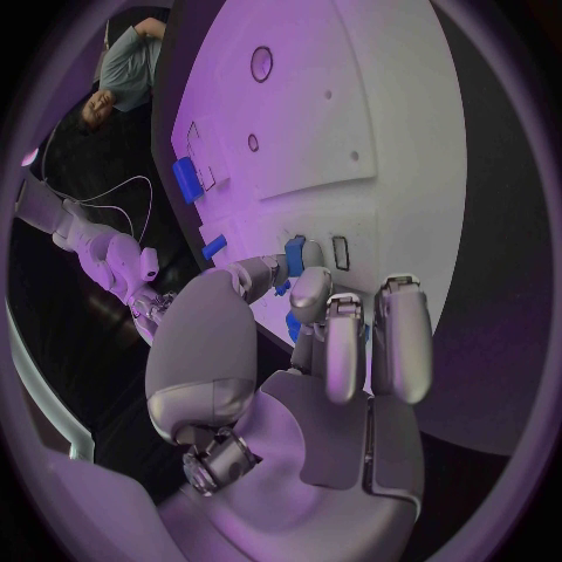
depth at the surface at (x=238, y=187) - 7.0 in
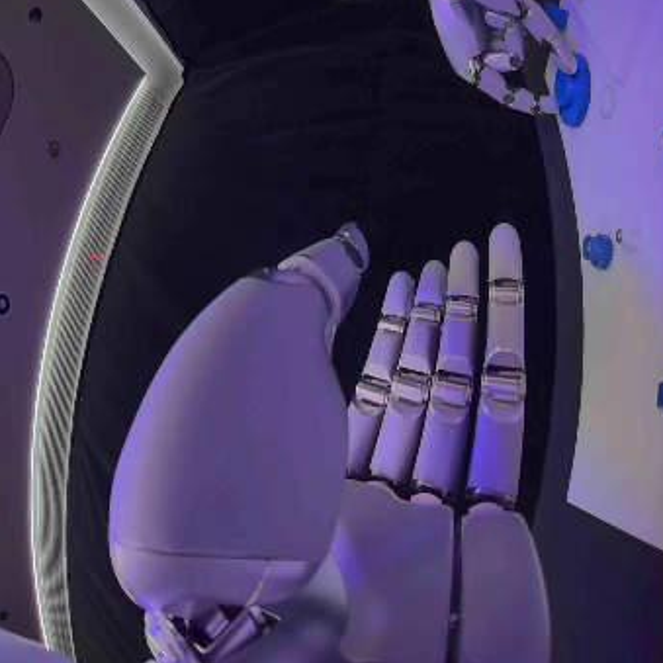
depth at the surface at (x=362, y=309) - 22.8 in
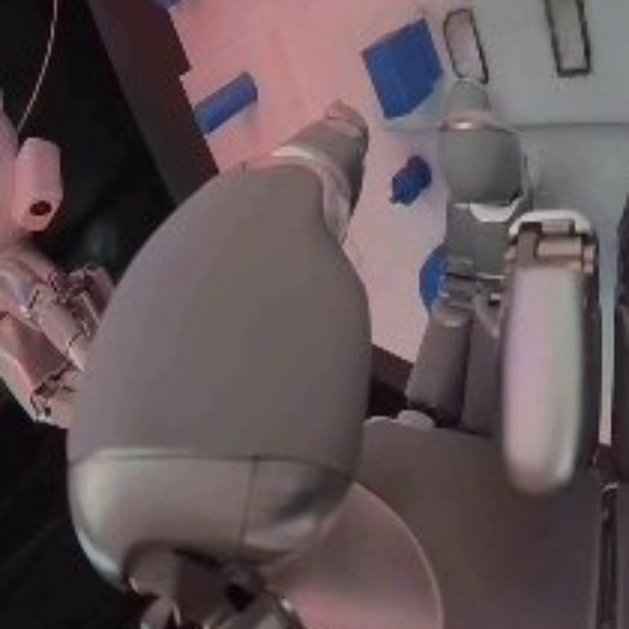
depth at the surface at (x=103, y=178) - 28.7 in
